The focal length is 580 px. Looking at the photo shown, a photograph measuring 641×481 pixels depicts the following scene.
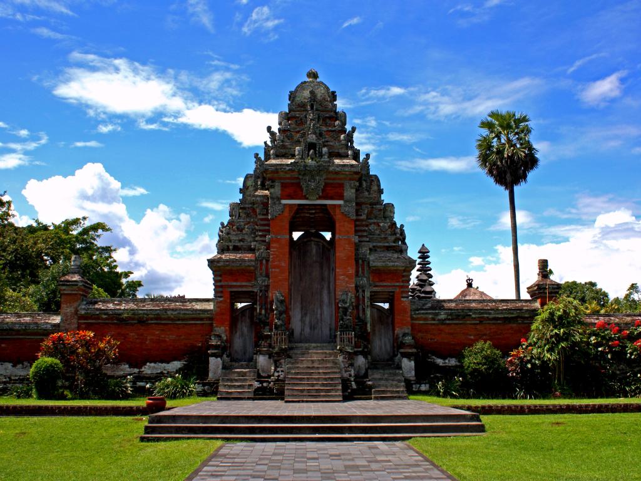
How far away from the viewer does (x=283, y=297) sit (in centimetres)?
1681

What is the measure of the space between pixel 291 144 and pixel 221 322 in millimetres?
6059

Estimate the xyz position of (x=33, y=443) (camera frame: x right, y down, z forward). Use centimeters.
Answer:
(-501, 354, 1009)

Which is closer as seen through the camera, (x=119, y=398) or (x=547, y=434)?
(x=547, y=434)

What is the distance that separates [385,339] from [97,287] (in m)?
21.4

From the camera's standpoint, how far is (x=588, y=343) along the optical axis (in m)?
17.8

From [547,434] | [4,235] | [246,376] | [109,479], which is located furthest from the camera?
[4,235]

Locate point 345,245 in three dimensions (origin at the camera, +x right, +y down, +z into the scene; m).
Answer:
(0.77, 0.14, 17.47)

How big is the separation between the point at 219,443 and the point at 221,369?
7.13m

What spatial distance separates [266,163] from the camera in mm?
17484

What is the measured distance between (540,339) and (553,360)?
823 millimetres

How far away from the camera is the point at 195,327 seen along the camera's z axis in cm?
1856

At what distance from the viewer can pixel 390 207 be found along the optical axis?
63.4ft

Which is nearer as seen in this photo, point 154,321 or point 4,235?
point 154,321

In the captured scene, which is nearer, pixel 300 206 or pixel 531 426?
pixel 531 426

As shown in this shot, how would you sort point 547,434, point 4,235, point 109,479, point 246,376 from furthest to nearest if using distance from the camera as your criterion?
1. point 4,235
2. point 246,376
3. point 547,434
4. point 109,479

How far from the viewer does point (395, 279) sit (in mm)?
18578

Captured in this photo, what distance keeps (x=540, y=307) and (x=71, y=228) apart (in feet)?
104

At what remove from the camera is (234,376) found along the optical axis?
16.2 meters

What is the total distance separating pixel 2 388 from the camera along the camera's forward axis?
707 inches

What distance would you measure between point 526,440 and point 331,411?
13.1ft

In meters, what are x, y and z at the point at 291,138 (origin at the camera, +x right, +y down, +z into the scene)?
(-0.94, -3.32, 18.77)

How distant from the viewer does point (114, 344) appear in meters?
17.9
